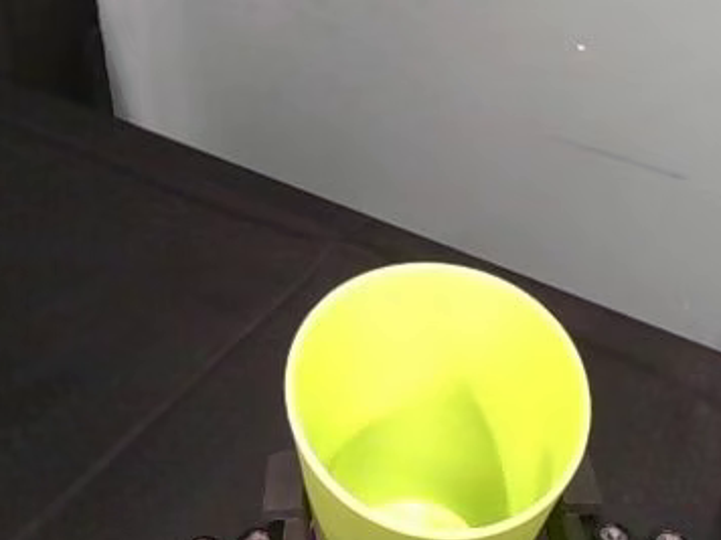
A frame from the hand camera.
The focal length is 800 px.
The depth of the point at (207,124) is 97.9 centimeters.
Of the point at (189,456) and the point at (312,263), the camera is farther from the point at (312,263).
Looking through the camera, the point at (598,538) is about 15.7 centimeters away.
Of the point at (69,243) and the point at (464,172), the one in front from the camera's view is the point at (69,243).
